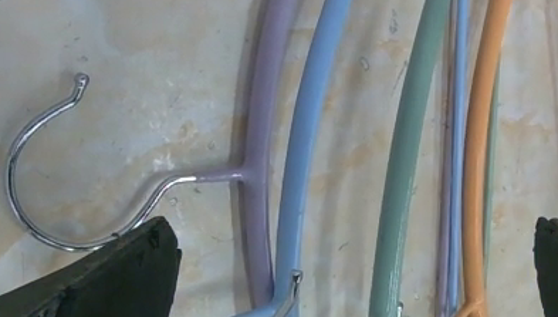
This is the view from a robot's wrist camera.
camera to the spot at (504,46) distance pls
I need it in mm. Roughly is fine. Write numbers in words. Answer: three hundred nineteen millimetres
the depth at the spot at (26,30)? I need it in mm. Roughly is fine. Write numbers in words. Answer: one hundred ninety-three millimetres
Can you tell how far the spot at (43,110) is from the camera? I need it in mm. Roughly is fine. Write numbers in words. Answer: one hundred ninety-eight millimetres
At what distance from the camera does the spot at (447,309) appear? I need it in mm. Roughly is fine. Write numbers in words. Answer: three hundred eleven millimetres
